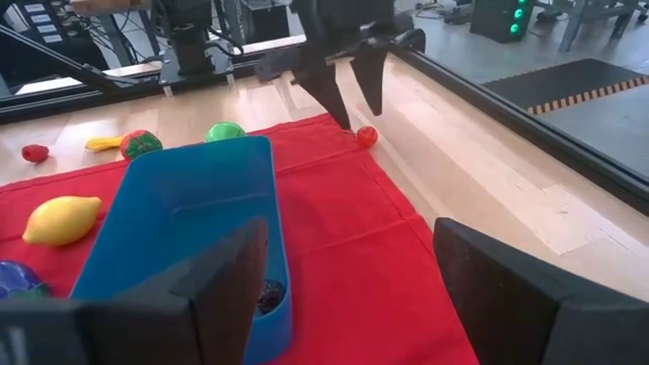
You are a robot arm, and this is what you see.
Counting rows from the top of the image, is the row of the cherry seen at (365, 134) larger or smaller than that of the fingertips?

smaller

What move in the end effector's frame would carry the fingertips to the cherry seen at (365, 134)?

1.5 in to the right, 1.1 in down, 11.4 in forward

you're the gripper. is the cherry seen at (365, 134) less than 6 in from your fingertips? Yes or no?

no

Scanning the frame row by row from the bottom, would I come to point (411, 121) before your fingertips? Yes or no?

no

